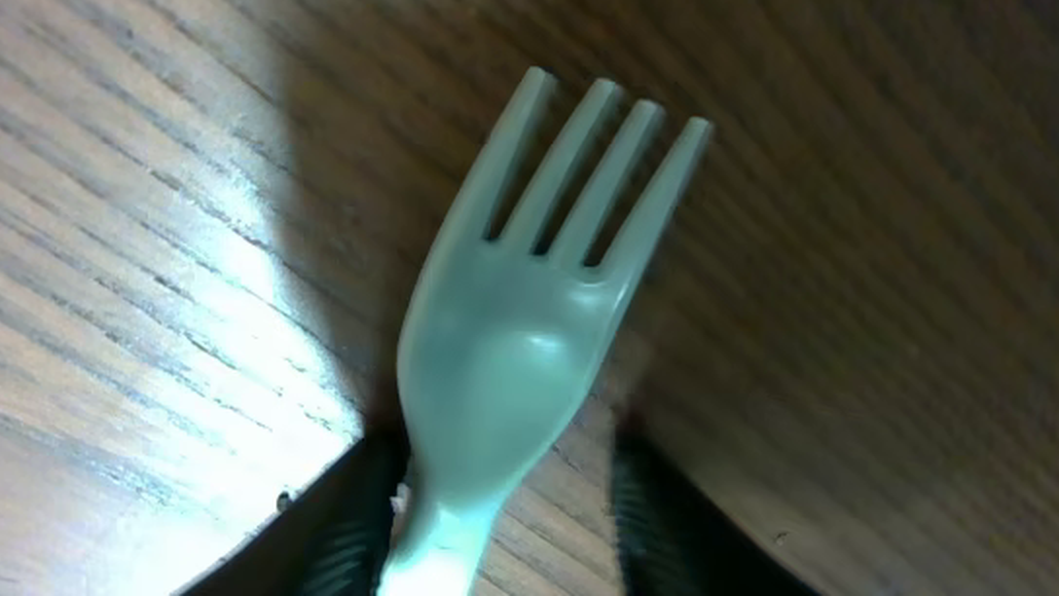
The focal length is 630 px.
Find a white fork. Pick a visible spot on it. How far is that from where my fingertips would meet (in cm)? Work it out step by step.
Where the fingertips would meet: pixel (489, 470), depth ≈ 9.5 cm
White fork: pixel (514, 316), depth ≈ 7.8 cm
Ahead = object depth - fingertip depth = 7.8 - 9.5 = -1.7 cm
Right of the fingertips ≈ 0.3 cm
Down from the fingertips ≈ -2.5 cm
Distance = √(ahead² + right² + down²) = √((-1.7)² + 0.3² + (-2.5)²) = 3.0 cm
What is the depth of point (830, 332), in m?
0.085
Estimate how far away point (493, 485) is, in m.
0.087
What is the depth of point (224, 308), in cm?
8.4
